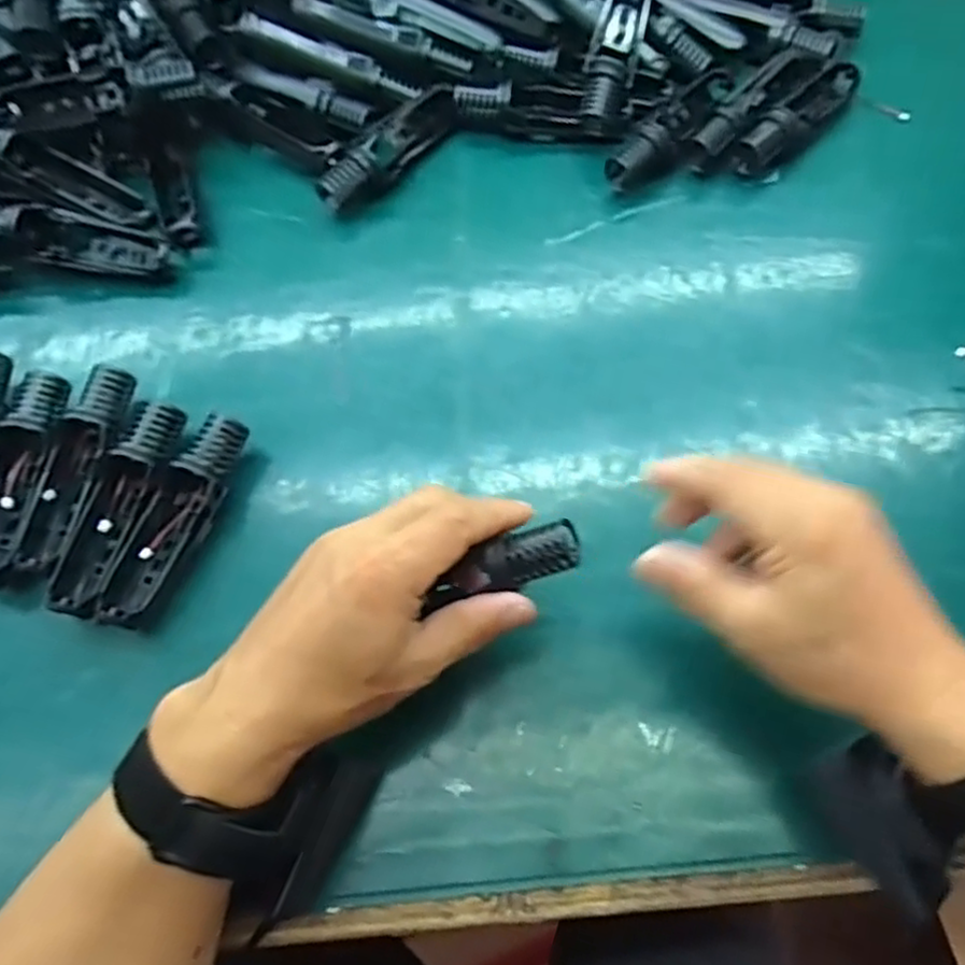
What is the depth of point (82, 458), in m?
0.40
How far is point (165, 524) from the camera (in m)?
0.39
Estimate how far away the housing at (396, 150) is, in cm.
50.6
